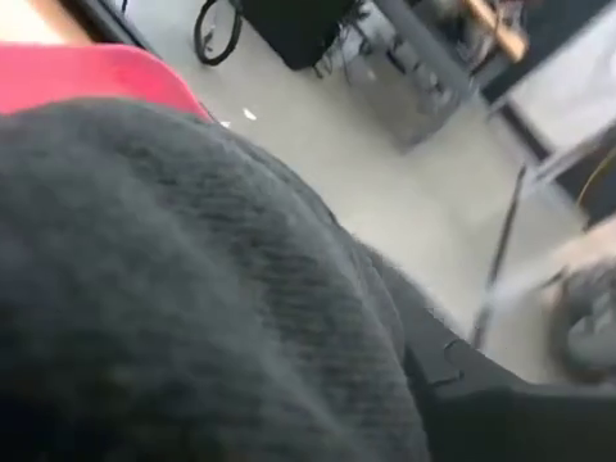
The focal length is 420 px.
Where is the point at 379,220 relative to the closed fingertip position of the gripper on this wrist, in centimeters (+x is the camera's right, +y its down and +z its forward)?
(33.7, -7.3, 193.6)

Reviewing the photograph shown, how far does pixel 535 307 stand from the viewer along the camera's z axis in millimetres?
2641

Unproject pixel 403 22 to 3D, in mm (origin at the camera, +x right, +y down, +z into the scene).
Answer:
(542, -1176, 2310)

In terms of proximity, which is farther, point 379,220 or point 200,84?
point 379,220

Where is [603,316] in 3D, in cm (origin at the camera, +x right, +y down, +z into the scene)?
(177.2, 51.1, 234.5)

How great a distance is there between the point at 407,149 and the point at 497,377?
2.745m

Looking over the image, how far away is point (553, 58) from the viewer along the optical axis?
391.0 cm

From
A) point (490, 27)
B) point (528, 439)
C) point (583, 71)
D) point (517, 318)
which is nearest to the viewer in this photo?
point (528, 439)

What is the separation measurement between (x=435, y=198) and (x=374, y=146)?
1.741 feet

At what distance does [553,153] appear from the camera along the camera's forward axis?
4122 millimetres

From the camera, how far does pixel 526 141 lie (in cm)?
418.0

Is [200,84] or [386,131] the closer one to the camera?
[200,84]

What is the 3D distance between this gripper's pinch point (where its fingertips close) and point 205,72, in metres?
1.897

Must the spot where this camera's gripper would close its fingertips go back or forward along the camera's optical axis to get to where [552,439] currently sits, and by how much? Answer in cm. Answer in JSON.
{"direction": "back", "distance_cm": 7.3}

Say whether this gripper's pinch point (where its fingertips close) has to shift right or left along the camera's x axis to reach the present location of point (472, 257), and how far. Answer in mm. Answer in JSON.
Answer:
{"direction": "right", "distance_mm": 989}

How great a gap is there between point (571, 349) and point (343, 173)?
177.3 centimetres

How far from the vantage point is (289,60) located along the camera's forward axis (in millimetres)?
2275

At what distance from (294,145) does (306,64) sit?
0.633 metres

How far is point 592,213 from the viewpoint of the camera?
427.9 cm

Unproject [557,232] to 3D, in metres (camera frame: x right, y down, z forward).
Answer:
(2.334, 0.017, 3.709)

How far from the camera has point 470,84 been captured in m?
2.258

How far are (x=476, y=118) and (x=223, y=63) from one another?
2.951 meters

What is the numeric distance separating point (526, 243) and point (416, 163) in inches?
48.25

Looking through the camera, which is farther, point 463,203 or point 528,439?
point 463,203

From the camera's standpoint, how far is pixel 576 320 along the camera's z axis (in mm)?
2509

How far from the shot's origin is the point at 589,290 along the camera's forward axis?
2658mm

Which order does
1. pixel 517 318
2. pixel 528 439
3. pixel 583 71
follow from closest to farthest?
pixel 528 439 < pixel 517 318 < pixel 583 71
